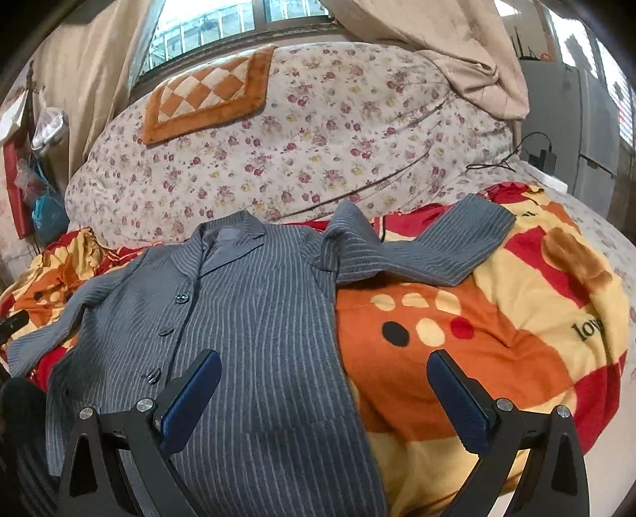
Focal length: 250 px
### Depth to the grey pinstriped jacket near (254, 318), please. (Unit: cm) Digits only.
27.0

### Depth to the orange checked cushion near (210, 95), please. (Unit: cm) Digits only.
47.2

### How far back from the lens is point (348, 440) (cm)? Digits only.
15.8

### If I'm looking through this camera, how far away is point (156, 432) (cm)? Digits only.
5.4

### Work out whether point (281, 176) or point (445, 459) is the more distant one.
point (281, 176)

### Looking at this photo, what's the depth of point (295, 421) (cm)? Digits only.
17.6

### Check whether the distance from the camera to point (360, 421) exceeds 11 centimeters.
yes

